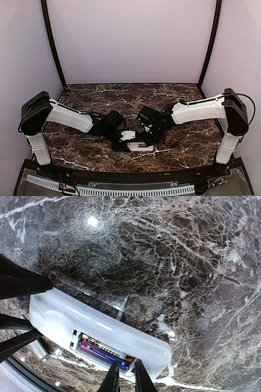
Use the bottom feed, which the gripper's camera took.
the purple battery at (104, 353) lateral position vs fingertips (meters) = left by 0.018
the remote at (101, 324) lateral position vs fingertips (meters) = left by 0.018
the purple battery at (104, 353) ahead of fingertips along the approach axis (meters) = 0.010
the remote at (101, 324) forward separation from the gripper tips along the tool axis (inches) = 0.6
